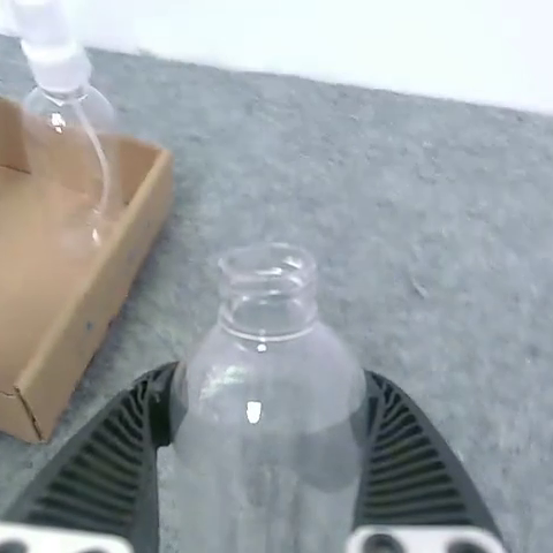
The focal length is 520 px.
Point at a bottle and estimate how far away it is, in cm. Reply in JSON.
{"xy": [269, 411], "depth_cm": 11.1}
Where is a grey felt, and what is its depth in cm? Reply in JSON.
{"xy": [466, 229], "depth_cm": 36.8}
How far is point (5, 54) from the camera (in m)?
0.482
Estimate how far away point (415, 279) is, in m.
0.334
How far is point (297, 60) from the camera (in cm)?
46.9
